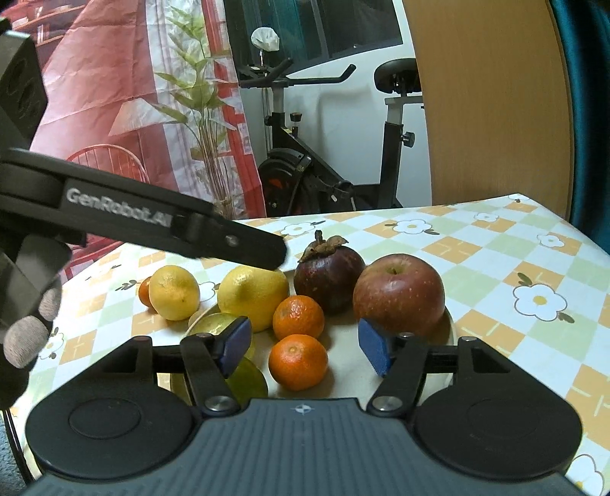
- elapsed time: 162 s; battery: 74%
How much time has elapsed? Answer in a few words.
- 162 seconds
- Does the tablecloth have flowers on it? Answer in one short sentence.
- Yes, the tablecloth has white flowers on it.
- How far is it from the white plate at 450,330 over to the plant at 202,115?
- roughly 46.2 in
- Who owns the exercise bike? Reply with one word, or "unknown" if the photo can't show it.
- Unknown
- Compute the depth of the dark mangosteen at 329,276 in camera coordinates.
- The depth is 8.2 in.
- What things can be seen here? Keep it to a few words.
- Fruit, plate, tablecloth, exercise bike, curtains, gripper
